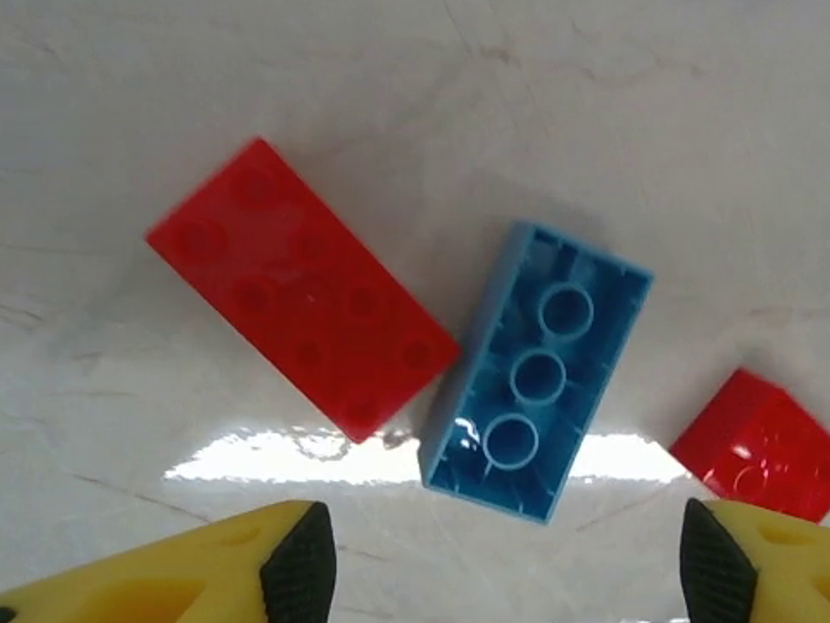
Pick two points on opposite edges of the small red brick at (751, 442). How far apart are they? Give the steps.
Actual size ≈ 4.2 cm
Endpoints: (706, 404), (829, 509)
Apparent size = sqrt((829 - 706)^2 + (509 - 404)^2) = 162 px
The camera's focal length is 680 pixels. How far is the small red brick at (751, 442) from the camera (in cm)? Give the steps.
Distance = focal length * actual size / apparent size = 680 * 4.2 / 162 = 17.6 cm
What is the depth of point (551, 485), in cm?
15.7
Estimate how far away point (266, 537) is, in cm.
7.6
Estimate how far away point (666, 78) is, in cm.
17.2
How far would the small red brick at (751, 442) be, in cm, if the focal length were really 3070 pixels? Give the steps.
Distance = focal length * actual size / apparent size = 3070 * 4.2 / 162 = 79.6 cm
